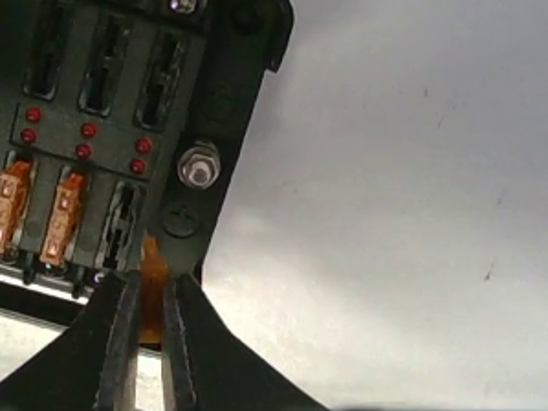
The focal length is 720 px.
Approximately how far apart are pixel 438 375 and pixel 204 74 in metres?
0.11

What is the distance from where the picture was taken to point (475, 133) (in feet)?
0.61

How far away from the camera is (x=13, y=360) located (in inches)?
7.65

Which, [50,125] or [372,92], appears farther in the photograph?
[372,92]

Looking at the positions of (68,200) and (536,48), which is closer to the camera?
(68,200)

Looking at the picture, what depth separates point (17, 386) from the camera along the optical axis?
0.08 metres

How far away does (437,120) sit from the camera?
18.4cm

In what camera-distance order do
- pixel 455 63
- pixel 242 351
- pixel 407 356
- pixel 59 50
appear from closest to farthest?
pixel 242 351 → pixel 59 50 → pixel 455 63 → pixel 407 356

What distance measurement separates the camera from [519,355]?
0.677 feet

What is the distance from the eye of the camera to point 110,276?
0.14m

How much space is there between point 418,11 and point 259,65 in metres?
0.05

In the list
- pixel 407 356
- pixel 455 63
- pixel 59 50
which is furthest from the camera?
pixel 407 356

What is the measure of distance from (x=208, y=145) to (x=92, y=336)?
6.6 cm

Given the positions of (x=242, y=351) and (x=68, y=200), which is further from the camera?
(x=68, y=200)

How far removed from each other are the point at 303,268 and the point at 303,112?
41 mm

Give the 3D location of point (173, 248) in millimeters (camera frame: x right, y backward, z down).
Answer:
(-23, -161, 10)

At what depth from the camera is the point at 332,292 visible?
0.642 feet

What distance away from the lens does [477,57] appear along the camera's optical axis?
180 mm

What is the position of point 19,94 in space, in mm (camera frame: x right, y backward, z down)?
(-54, -146, -23)

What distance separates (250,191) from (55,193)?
0.174ft

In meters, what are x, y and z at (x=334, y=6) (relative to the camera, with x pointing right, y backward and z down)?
(0.014, -0.173, -0.047)

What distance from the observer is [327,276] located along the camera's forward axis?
194 mm
